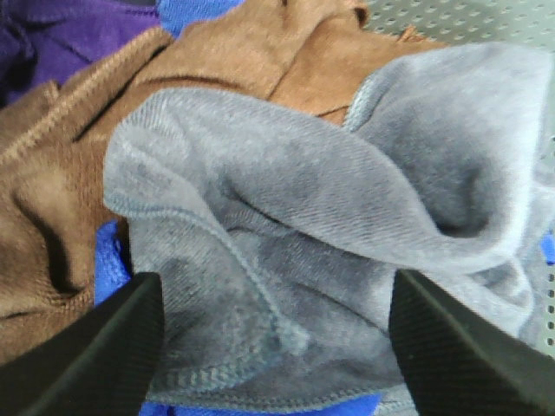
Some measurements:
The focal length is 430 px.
**Would turning the camera to the right make the blue cloth at pixel (174, 15) drift toward the edge of the frame?**
yes

**Moving the grey perforated basket at pixel (455, 22) away from the photo's centre by pulling: which side is the puller on, left or right?**
right

**If you had to point to where the blue cloth at pixel (174, 15) is, would you point left or right of centre?**
left

